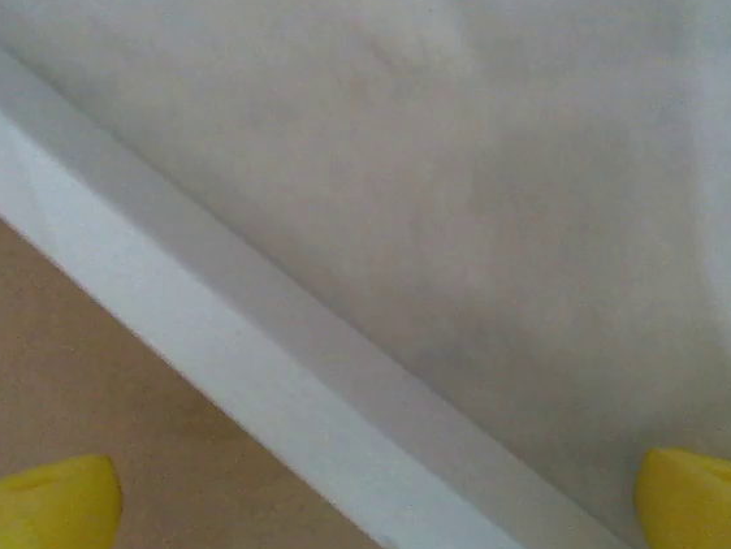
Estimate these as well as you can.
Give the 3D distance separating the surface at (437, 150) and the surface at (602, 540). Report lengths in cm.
7.9 centimetres
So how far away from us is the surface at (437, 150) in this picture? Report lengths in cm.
9.8 centimetres
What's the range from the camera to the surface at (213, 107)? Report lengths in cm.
11.1 centimetres
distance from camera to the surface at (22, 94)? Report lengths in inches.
4.3 inches
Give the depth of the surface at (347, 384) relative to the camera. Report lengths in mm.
90 millimetres
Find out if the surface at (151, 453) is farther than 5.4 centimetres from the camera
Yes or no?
yes
